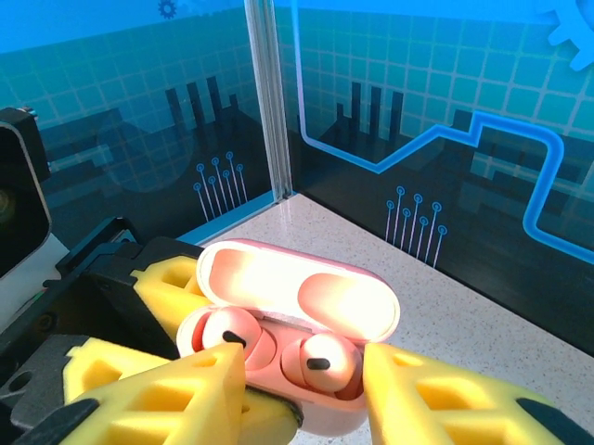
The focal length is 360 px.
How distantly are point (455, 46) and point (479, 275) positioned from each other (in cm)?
35.7

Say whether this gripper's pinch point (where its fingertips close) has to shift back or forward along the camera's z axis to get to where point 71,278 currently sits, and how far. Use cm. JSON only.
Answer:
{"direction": "forward", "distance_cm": 3.0}

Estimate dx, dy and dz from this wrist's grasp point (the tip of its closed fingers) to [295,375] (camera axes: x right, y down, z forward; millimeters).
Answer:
(-2, 5, 3)

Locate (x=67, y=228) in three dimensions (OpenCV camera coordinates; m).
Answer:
(-0.418, 0.004, 0.651)

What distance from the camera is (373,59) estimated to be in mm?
578

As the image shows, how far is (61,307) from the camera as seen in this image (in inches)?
4.64

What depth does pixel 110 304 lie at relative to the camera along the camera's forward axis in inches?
5.30

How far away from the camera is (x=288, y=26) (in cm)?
68.9

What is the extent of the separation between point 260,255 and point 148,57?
25.36 inches

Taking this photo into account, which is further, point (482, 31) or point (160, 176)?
point (160, 176)

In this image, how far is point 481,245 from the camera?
0.57 meters

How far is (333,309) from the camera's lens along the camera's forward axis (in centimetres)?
10.5

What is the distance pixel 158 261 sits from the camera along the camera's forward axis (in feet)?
0.42

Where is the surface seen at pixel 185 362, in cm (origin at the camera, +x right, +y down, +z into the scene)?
(-2.5, 3.0, 7.9)

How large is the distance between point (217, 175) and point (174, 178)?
102 millimetres

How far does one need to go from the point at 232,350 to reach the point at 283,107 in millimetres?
782

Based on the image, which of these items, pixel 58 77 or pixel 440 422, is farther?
pixel 58 77

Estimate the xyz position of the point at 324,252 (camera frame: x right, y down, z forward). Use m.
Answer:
(0.052, 0.052, 0.723)

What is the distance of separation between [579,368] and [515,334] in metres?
0.08

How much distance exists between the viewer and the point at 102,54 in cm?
57.5

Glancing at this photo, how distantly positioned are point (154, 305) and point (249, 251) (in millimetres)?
41

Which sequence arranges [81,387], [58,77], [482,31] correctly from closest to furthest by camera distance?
1. [81,387]
2. [482,31]
3. [58,77]

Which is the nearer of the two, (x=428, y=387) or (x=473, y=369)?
(x=428, y=387)

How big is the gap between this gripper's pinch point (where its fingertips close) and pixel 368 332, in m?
0.02

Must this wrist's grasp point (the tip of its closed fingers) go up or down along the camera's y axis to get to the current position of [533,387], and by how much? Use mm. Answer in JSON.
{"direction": "down", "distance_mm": 181}

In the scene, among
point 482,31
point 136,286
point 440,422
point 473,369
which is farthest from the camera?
point 473,369

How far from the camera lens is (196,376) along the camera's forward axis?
72mm
